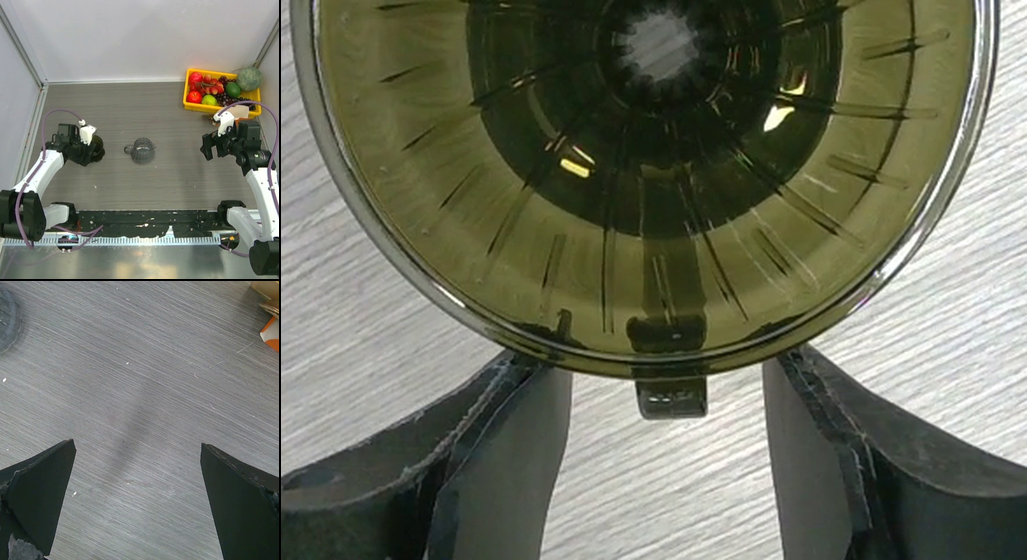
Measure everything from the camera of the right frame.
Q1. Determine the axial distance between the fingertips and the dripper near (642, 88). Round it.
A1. Roughly 6 cm

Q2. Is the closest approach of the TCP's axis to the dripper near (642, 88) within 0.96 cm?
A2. No

